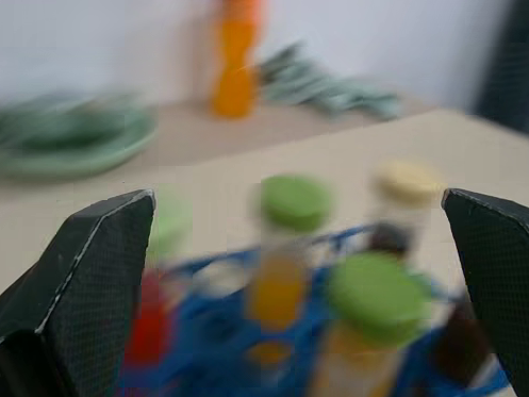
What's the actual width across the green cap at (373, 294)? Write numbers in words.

three centimetres

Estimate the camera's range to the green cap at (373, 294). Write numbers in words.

fourteen centimetres

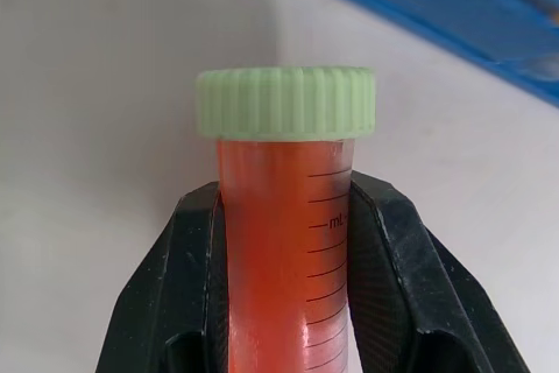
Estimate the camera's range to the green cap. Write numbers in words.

seven centimetres

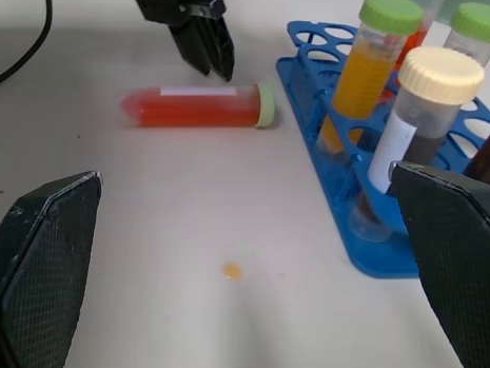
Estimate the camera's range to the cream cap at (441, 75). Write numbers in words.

eighteen centimetres

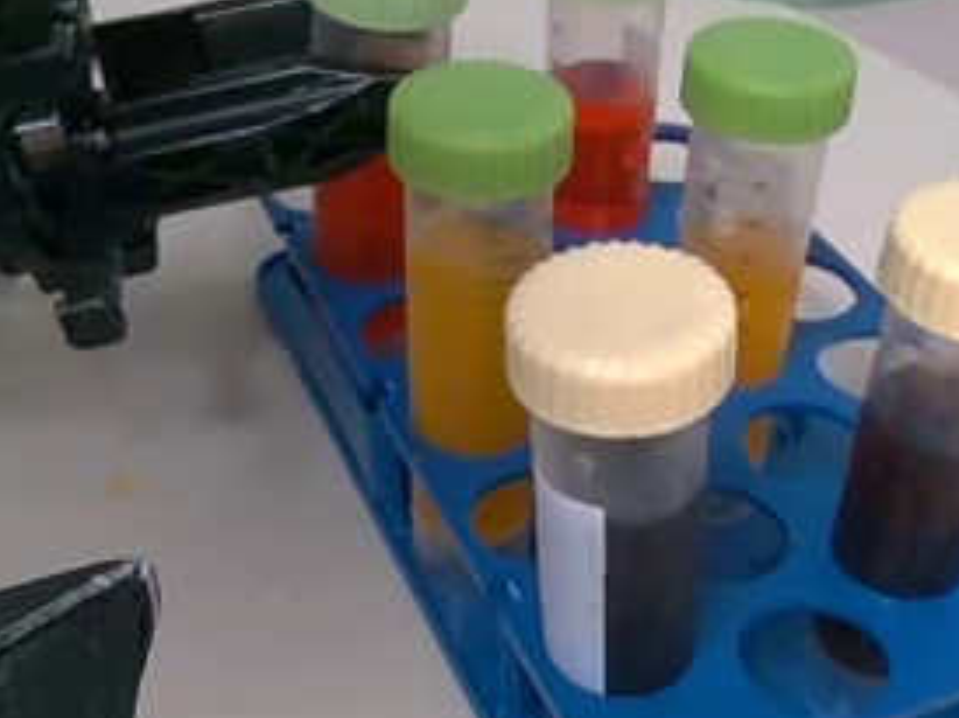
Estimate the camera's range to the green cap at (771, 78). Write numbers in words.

twenty-seven centimetres

